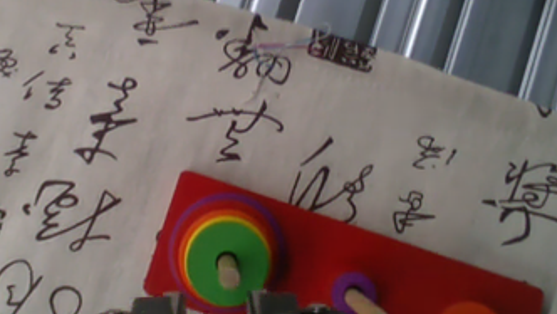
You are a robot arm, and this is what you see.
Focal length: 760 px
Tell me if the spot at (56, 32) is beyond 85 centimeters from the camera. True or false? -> False.
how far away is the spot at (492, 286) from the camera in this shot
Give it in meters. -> I'd estimate 0.368 meters.
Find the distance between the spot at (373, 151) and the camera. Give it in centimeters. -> About 37.3 centimeters.
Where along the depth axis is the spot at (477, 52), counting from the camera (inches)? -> The depth is 15.0 inches.
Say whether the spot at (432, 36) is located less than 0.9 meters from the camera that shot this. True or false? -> True.
